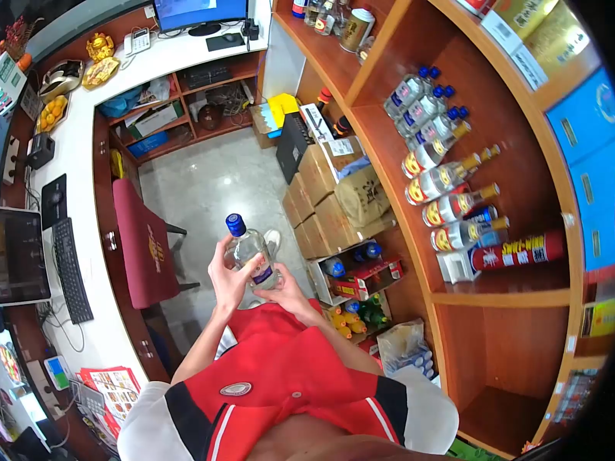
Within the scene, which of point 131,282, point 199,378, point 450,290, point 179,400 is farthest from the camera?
point 450,290

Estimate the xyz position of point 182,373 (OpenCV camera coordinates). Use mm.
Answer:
(-242, 302, 372)

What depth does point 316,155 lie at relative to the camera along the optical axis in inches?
37.82

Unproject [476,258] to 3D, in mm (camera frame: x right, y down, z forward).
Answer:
(489, 85, 547)

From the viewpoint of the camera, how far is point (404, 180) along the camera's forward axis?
677mm

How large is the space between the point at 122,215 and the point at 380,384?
769mm

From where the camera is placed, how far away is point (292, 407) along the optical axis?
20.9cm

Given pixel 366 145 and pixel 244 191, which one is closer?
pixel 366 145

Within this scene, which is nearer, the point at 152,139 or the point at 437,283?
the point at 437,283

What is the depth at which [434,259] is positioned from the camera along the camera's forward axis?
2.135 ft

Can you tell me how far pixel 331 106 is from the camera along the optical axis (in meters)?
1.226

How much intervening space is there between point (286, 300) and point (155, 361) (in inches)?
27.80

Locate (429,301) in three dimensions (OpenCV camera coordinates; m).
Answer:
(0.385, 0.221, 0.643)

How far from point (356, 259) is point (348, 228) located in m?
0.424

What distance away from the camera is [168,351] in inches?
36.11

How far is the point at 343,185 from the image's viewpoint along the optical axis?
0.908 metres

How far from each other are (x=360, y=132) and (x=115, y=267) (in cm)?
102.6

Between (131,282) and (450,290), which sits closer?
(131,282)

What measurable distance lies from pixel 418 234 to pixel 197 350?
0.647 meters

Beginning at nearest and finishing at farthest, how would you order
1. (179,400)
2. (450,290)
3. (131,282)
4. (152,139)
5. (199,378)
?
(179,400) → (199,378) → (131,282) → (450,290) → (152,139)

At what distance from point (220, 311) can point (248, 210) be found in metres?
1.235

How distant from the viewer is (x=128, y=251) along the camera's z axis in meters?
0.550

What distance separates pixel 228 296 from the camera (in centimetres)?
40.8
